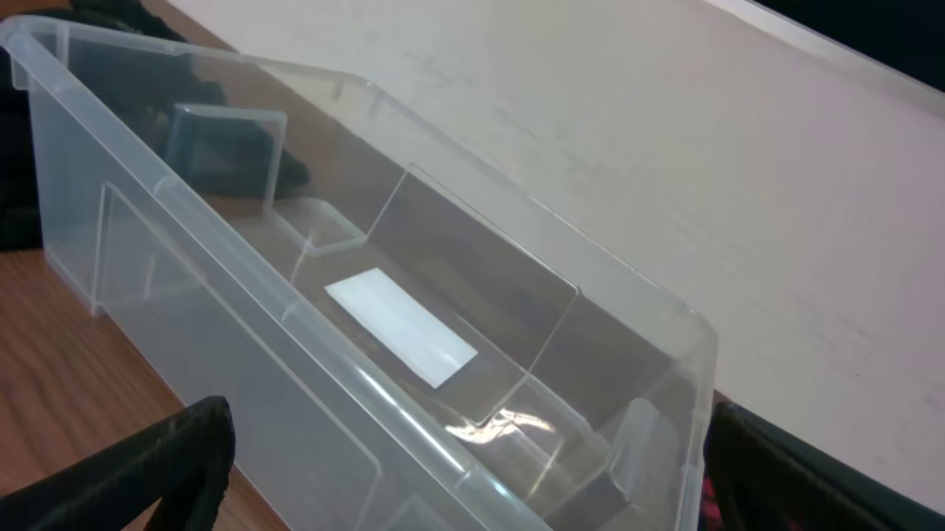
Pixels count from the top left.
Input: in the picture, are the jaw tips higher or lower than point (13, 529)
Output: higher
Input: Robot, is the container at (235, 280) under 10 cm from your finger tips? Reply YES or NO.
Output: NO
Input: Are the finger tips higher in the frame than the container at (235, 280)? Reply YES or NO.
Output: NO
